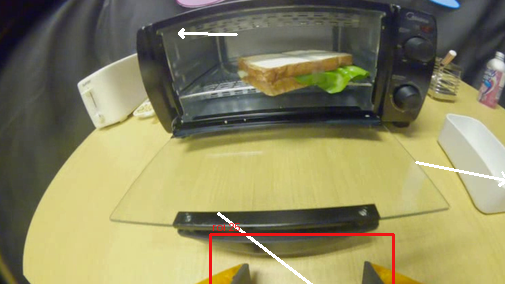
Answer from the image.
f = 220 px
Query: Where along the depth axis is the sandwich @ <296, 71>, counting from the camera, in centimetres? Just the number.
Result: 20.1
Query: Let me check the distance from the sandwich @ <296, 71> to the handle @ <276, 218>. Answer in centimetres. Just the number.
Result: 15.4
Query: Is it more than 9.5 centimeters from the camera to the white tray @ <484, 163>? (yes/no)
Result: yes
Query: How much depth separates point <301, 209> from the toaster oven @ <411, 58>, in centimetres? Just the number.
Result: 4.7
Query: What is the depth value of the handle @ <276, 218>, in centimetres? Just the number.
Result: 13.2
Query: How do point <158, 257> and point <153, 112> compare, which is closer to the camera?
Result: point <158, 257>
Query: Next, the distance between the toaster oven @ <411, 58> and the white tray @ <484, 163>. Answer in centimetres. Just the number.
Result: 14.9
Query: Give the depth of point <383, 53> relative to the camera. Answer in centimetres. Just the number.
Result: 19.6
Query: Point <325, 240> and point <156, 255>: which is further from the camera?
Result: point <156, 255>
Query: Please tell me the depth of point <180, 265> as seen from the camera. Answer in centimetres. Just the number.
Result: 15.7
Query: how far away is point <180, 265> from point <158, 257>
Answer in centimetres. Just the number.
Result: 2.8
